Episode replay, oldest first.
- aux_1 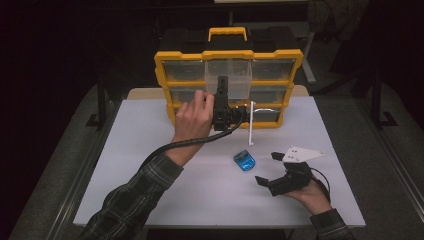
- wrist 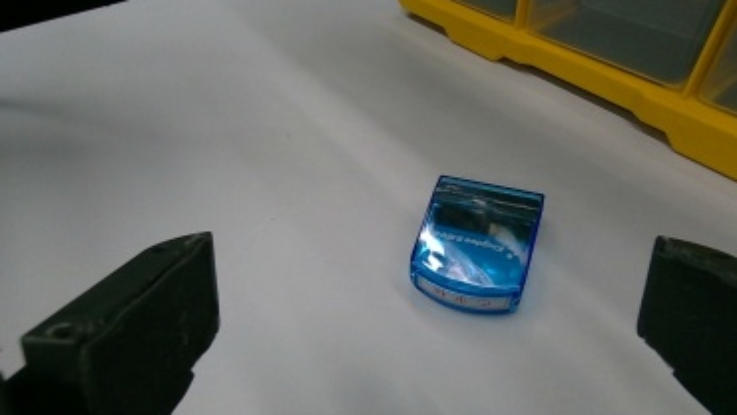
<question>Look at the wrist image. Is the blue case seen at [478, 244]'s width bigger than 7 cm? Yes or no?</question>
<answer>no</answer>
